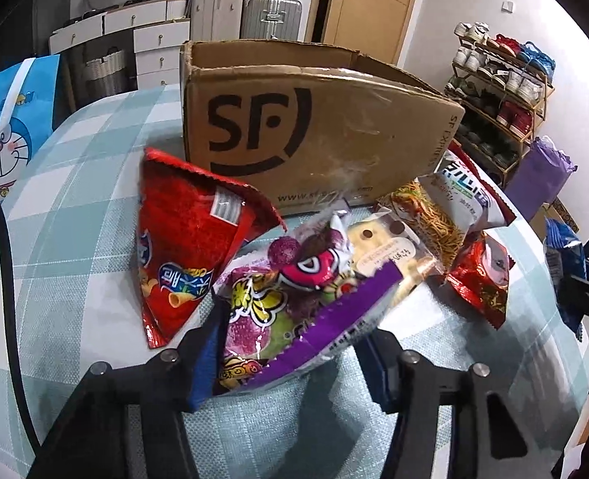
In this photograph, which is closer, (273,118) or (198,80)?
(198,80)

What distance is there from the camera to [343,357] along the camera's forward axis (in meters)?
0.16

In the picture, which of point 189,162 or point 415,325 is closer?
point 189,162

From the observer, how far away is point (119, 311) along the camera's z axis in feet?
0.50

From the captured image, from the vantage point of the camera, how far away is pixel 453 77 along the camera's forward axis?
1542mm

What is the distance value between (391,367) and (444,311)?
16.3 centimetres

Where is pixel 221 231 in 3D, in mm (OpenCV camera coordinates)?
(-43, -5, 145)

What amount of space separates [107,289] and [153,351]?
0.226 feet

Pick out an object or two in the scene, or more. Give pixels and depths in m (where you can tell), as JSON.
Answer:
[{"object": "shoe rack", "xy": [499, 90]}, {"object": "red chip bag", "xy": [187, 255], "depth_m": 0.135}, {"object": "small red pack", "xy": [483, 280], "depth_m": 0.188}, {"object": "noodle snack bag", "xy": [458, 201], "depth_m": 0.200}, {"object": "open cardboard box", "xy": [318, 119], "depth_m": 0.161}, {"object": "purple snack bag", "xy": [298, 304], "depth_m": 0.114}]

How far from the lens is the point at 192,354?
0.08 meters

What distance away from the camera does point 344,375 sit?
15.4cm

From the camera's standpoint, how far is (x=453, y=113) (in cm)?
19.4

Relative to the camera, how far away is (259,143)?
162 mm

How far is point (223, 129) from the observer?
0.471ft

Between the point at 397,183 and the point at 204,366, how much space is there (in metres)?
0.25

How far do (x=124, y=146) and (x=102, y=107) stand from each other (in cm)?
27.5

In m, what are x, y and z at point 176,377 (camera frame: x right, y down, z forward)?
(-0.037, 0.043, 0.064)

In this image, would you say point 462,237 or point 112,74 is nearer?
point 462,237
